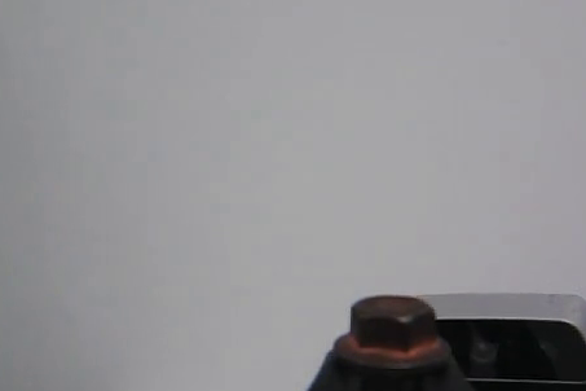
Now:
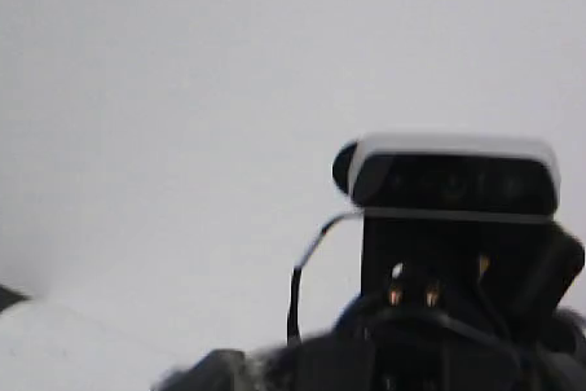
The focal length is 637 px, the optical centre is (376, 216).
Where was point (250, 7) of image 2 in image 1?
[288, 135]
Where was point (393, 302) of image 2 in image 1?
moved
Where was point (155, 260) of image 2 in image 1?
[214, 382]
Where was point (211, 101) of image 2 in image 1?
[258, 223]
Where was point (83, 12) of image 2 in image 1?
[141, 156]
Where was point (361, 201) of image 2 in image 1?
moved
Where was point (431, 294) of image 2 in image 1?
moved
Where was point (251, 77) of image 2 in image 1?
[294, 197]
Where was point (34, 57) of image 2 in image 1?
[98, 201]
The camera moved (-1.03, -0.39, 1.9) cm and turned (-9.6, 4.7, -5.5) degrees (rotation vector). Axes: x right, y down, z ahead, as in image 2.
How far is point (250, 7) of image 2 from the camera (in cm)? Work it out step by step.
Same point in image 1: (288, 135)
Lens distortion: small
With the camera's turn undone = (288, 135) rotated by (9.6, -4.7, 5.5) degrees = (244, 10)
Parallax in x = 244 − 250 = -6 px, too small to triangulate
Estimated depth ≈ 65.9 cm
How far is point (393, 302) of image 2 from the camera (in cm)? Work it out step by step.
Same point in image 1: it moved, so can't triangulate
Estimated depth ≈ 20.8 cm
